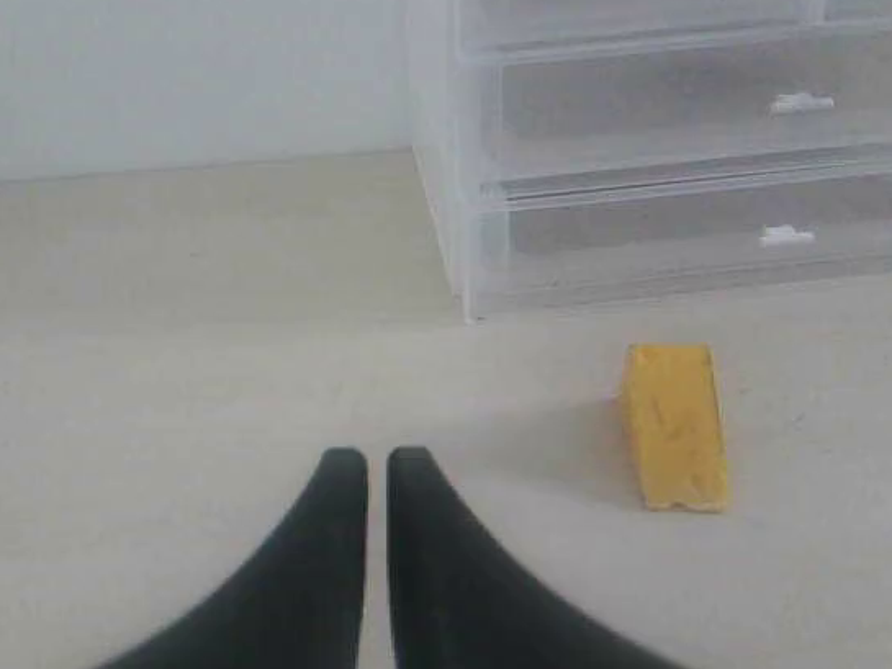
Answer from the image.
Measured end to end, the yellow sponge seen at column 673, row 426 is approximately 7.2 centimetres.
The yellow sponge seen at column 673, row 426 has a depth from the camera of 35.1 centimetres.
